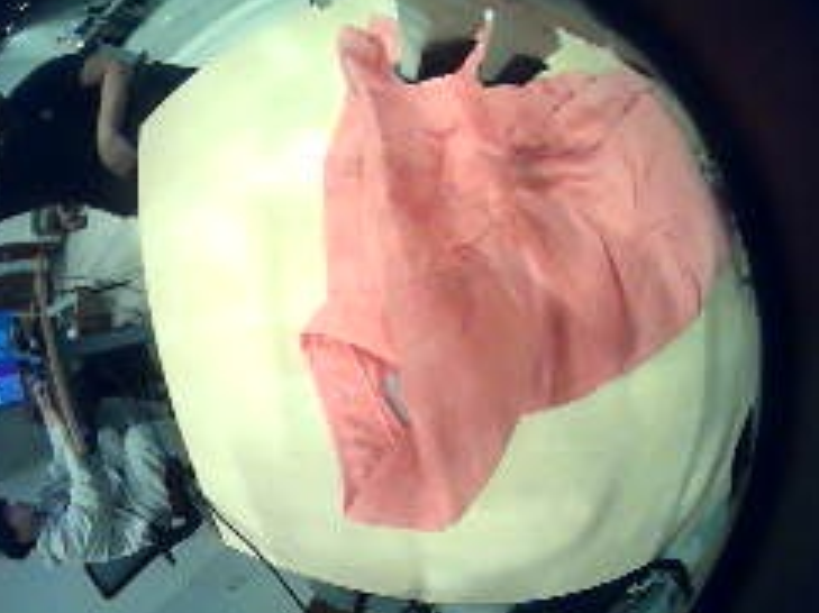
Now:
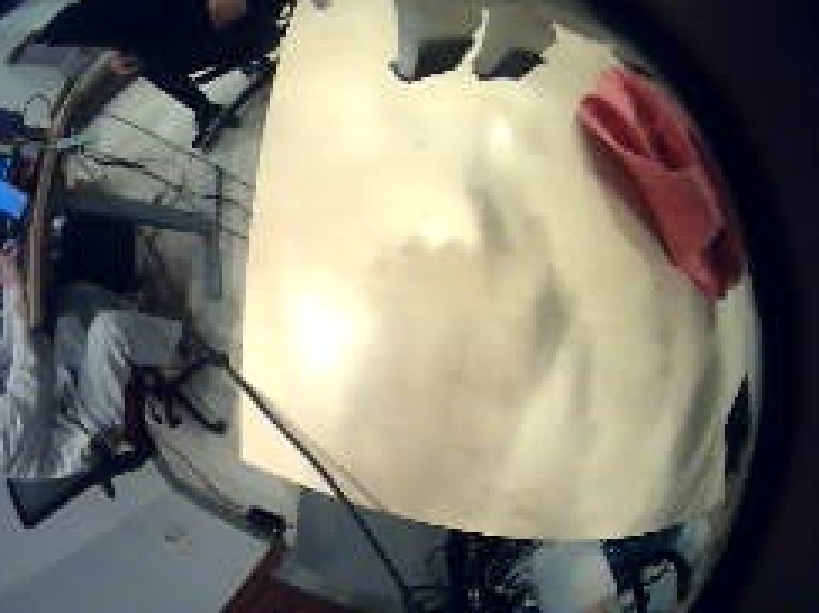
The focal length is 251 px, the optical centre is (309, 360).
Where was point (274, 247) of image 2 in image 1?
[194, 443]
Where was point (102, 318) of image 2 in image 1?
[133, 433]
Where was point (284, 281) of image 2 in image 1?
[204, 461]
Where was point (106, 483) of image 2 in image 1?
[167, 552]
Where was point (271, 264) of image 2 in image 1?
[196, 451]
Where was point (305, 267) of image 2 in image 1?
[209, 456]
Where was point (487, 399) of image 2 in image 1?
[315, 525]
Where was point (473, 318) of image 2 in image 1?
[289, 487]
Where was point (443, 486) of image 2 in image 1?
[320, 564]
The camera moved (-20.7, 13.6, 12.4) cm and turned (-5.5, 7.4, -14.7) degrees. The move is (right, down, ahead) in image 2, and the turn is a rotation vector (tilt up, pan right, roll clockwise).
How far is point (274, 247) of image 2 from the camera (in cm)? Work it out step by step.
Match in image 1: (194, 443)
Lens distortion: too large to triangulate
Depth by eye ≈ 20.4 cm
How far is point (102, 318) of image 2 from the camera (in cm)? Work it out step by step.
Match in image 1: (133, 433)
Lens distortion: too large to triangulate
Depth by eye ≈ 61.8 cm
